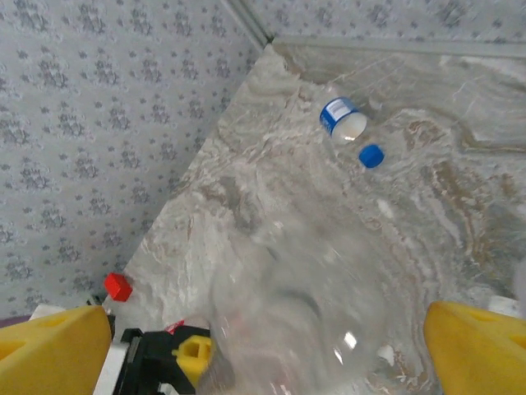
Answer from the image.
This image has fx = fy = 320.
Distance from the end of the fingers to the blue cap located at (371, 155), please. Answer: Looks like 38.2 centimeters.
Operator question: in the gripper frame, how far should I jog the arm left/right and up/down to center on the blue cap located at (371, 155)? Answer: The gripper should go 14.6 centimeters right and 6.1 centimeters down.
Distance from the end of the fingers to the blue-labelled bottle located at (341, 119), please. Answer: Looks like 41.0 centimeters.
